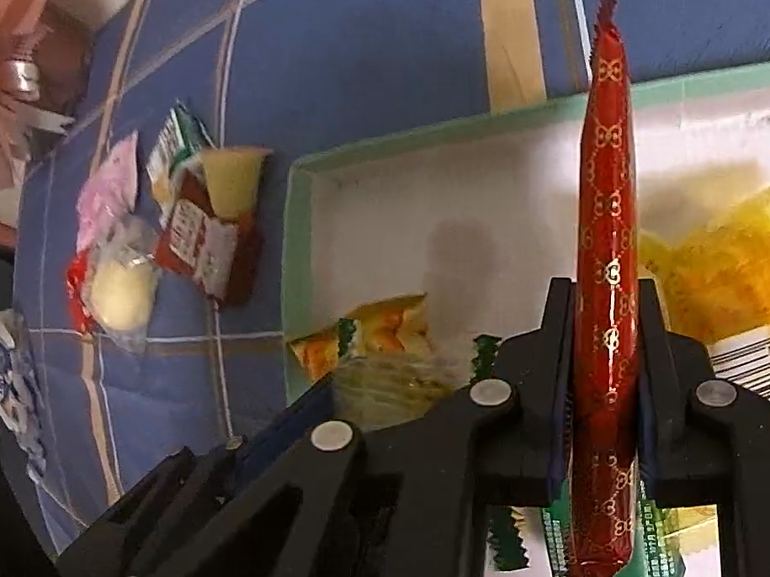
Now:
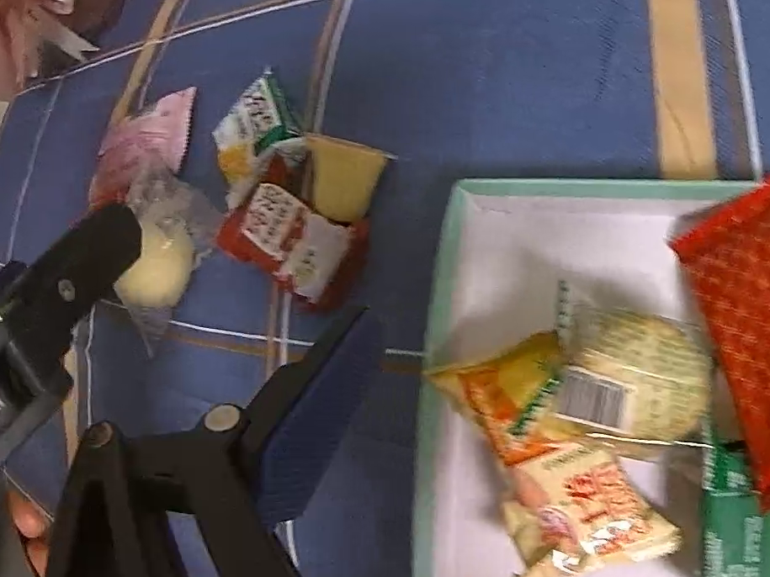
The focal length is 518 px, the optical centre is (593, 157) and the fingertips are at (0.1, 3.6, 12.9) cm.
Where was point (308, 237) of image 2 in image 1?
[208, 241]
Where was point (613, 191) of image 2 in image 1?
[437, 138]
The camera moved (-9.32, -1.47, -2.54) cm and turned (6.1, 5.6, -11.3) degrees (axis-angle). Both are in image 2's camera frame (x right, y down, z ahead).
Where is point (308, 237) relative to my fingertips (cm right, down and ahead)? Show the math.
In image 1: (208, 241)
Lens distortion: too large to triangulate
Depth ≈ 21.3 cm
Right of the camera ≈ -13.3 cm
Down from the camera ≈ 3.7 cm
From the fingertips = (right, down, depth) - fingertips = (-13.3, 3.7, 21.3) - (0.1, 3.6, 12.9) = (-13.4, 0.1, 8.4) cm
Between the fingers? no
